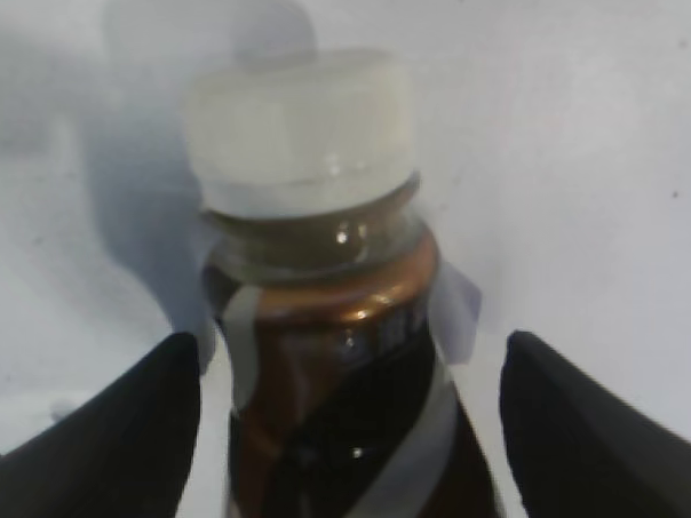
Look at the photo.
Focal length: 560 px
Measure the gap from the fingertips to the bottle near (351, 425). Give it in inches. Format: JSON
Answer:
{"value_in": 1.7}
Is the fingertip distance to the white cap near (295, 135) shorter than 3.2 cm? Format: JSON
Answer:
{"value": false}
